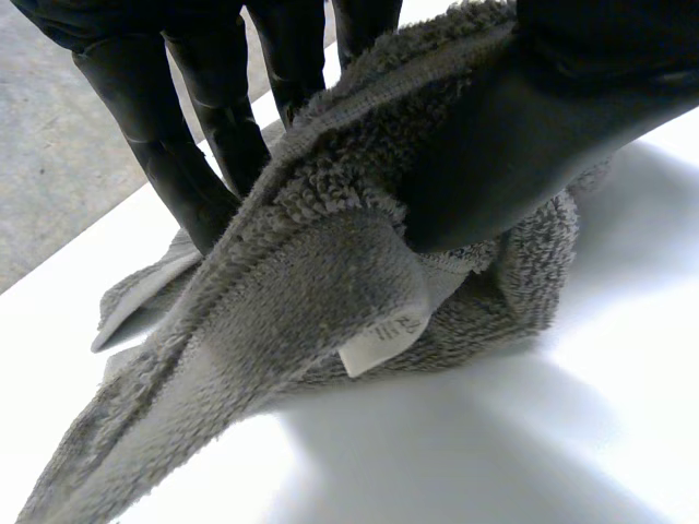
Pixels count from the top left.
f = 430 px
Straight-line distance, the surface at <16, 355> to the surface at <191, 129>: 17.0 inches.
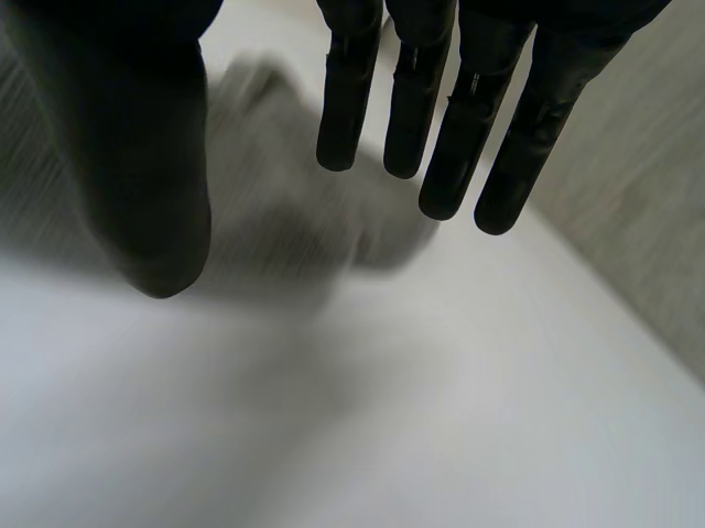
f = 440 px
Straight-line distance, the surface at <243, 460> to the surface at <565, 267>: 20.3 inches.
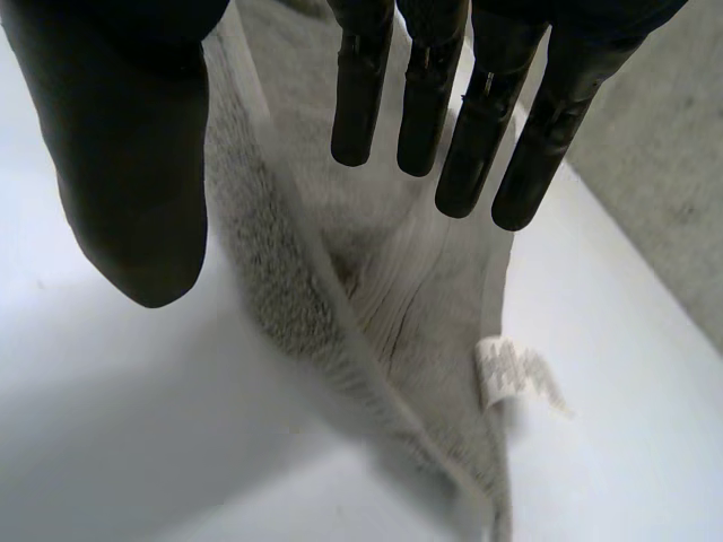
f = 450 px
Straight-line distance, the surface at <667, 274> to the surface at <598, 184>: 6.0 inches.
